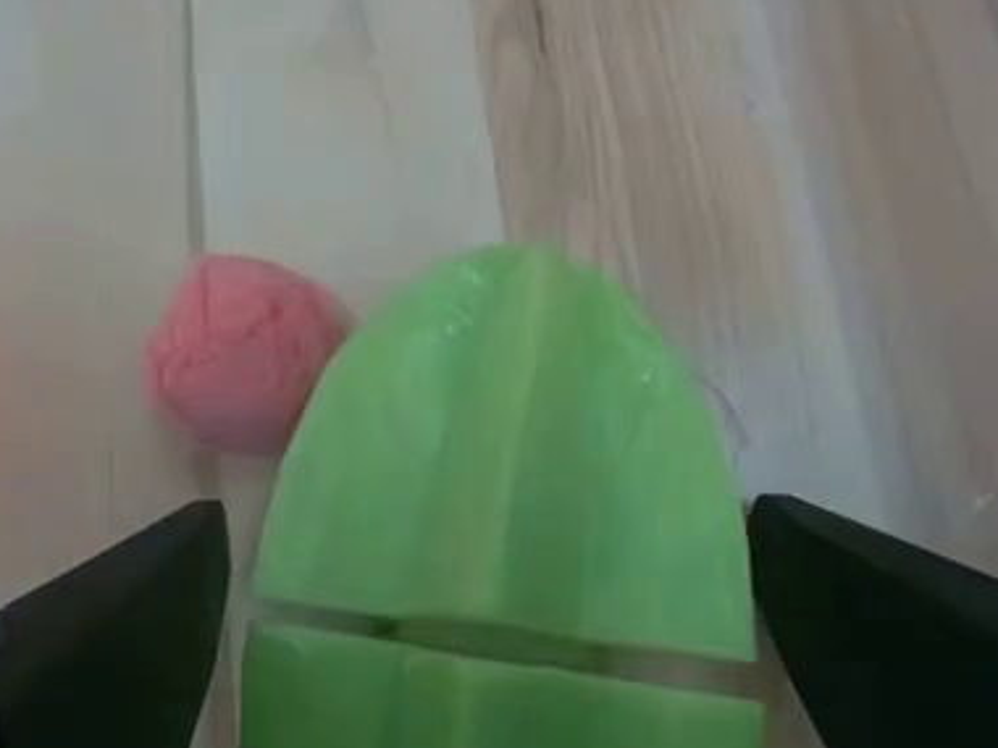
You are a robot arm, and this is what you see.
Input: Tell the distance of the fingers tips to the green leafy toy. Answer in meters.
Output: 0.03 meters.
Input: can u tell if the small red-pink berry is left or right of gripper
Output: Left.
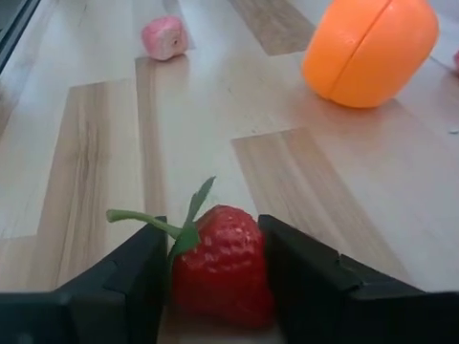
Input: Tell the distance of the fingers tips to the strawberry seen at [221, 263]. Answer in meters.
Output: 0.03 meters.
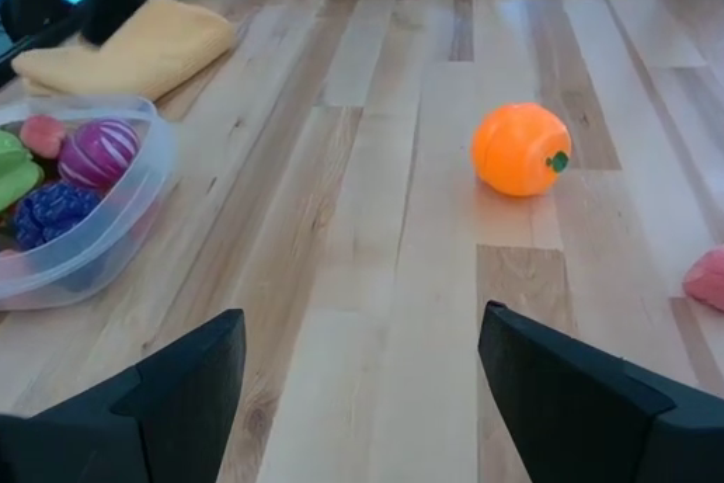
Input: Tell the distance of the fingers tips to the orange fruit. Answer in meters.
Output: 0.20 meters.
